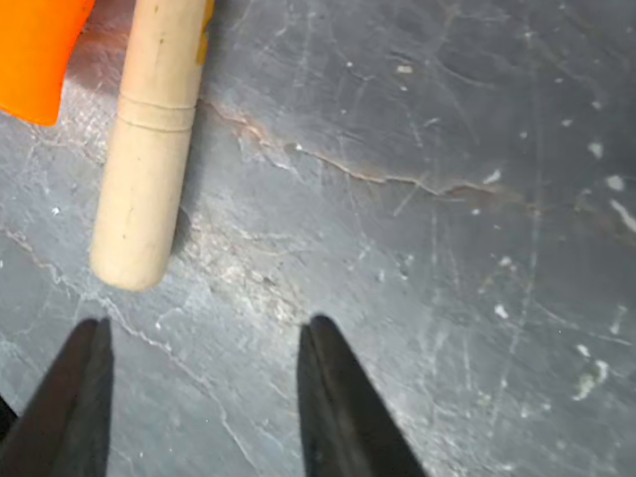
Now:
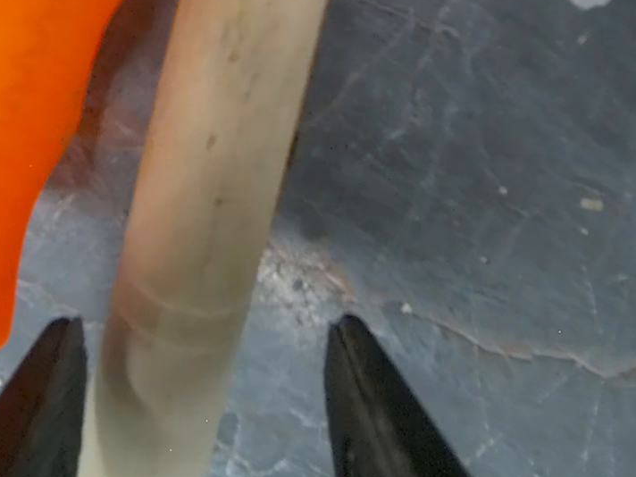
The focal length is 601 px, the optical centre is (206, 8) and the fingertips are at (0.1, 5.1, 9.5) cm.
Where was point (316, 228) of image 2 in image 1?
[240, 96]
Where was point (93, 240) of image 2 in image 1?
[112, 109]
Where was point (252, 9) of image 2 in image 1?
out of view
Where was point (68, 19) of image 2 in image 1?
out of view
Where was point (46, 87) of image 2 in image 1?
out of view
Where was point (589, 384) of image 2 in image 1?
[426, 201]
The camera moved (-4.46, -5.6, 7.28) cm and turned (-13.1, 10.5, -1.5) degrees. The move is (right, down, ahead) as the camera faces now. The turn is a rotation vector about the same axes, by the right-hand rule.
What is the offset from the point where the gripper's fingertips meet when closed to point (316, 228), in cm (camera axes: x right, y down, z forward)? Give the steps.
Match in image 1: (240, 96)
Lens distortion: small
Without the rotation = (240, 96) rotated by (13.1, -10.5, 1.5) degrees = (129, -43)
Disparity in y = -43 − 228 = -271 px
Pixels from centre = -43 − 8 = -51 px
Depth = (focal length × move down − pixels from centre × move ahead) ÷ disparity = (601 × (-5.6) − (-51) × 7.28) ÷ (-271) = (-3365.6 − (-371.28)) ÷ (-271) = -2994.32 ÷ (-271) = 11.0 cm
Right of the camera ≈ 2.0 cm
Down from the camera ≈ 3.8 cm
From the fingertips = (right, down, depth) − fingertips = (2.0, 3.8, 11.0) − (0.1, 5.1, 9.5) = (1.9, -1.3, 1.5) cm
If I closed now, would that point be between the fingertips? no
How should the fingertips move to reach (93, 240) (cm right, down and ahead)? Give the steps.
Match in image 1: (112, 109)
Lens distortion: small
Without the rotation = (112, 109) rotated by (13.1, -10.5, 1.5) degrees = (-5, -32)
Disparity in y = -32 − 240 = -272 px
Pixels from centre = -32 − 8 = -40 px
Depth = (focal length × move down − pixels from centre × move ahead) ÷ disparity = (601 × (-5.6) − (-40) × 7.28) ÷ (-272) = (-3365.6 − (-291.2)) ÷ (-272) = -3074.4 ÷ (-272) = 11.3 cm
Right of the camera ≈ -2.1 cm
Down from the camera ≈ 4.1 cm
From the fingertips = (right, down, depth) − fingertips = (-2.1, 4.1, 11.3) − (0.1, 5.1, 9.5) = (-2.2, -1.0, 1.8) cm
If I closed now, would that point be between the fingertips? no
